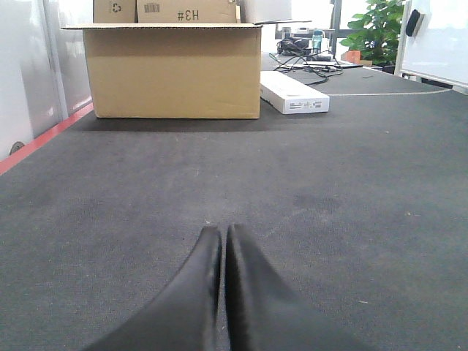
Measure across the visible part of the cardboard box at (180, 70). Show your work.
True size ≈ 44.6 cm
Endpoints: (88, 70), (259, 70)
Size in pixels = 259 - 88 = 171 px
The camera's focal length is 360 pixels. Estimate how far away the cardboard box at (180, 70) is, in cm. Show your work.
Depth = focal length × true size / size in pixels = 360 × 44.6 / 171 = 93.9 cm
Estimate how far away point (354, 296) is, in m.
0.356
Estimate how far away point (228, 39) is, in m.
0.911
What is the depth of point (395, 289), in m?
0.364
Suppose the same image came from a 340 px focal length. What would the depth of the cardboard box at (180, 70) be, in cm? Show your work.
Depth = focal length × true size / size in pixels = 340 × 44.6 / 171 = 88.7 cm
